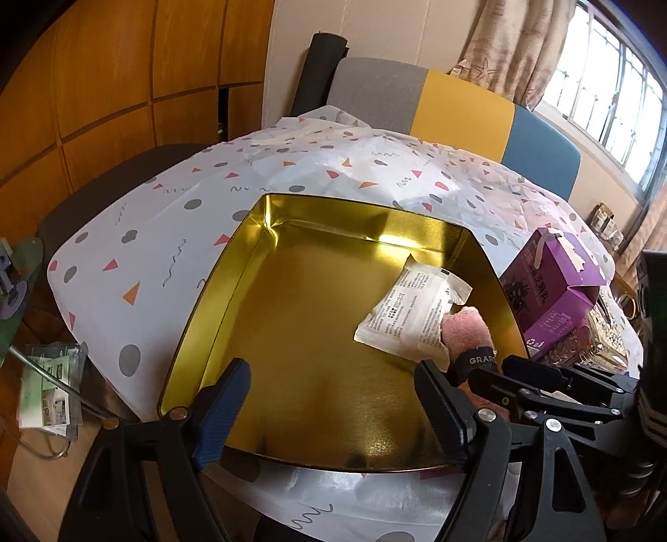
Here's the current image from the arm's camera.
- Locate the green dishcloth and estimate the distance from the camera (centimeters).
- Not in the image.
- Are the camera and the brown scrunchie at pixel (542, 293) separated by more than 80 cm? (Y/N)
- No brown scrunchie visible.
